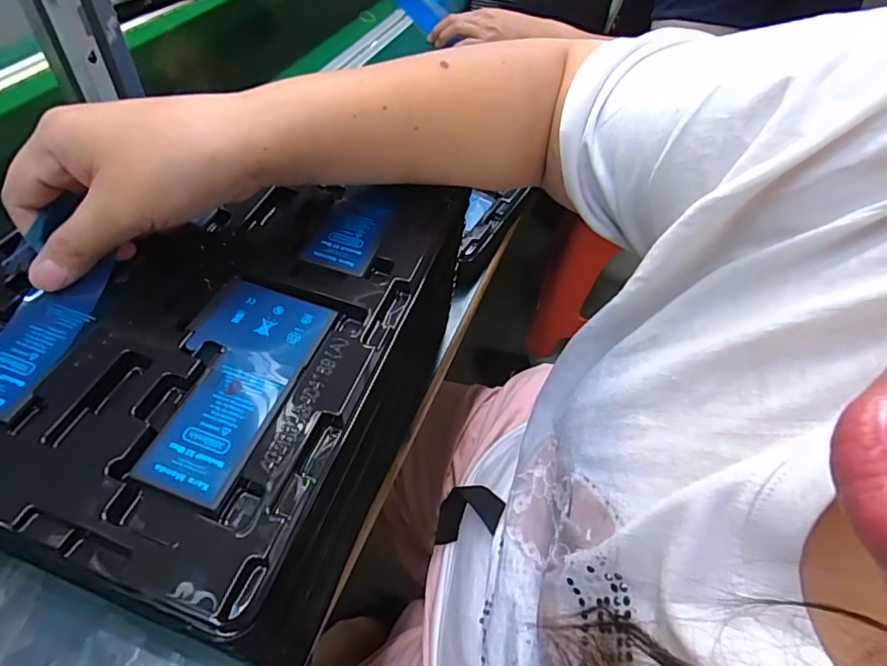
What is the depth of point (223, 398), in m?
0.23
